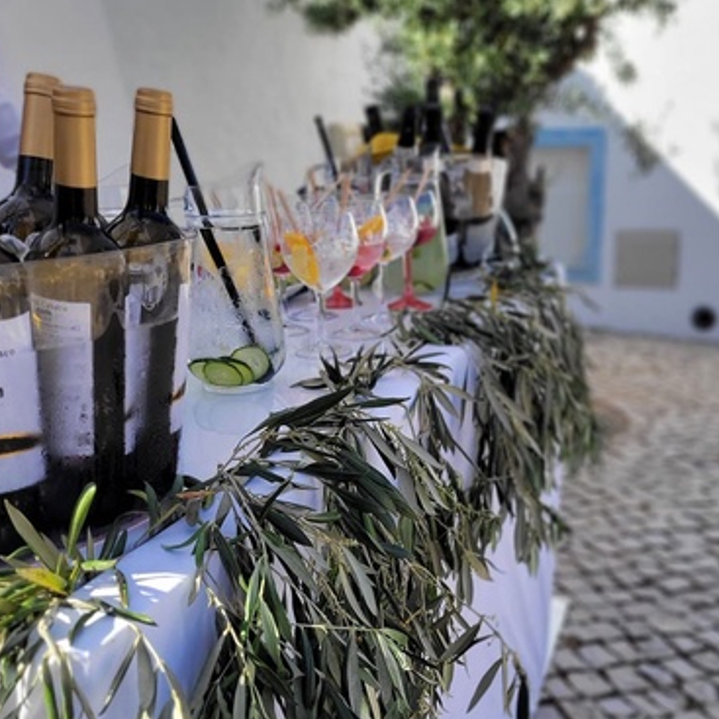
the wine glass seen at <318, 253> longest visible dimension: 0.16 m
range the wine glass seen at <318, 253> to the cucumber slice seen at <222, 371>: 0.19 m
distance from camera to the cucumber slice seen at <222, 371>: 1.32 m
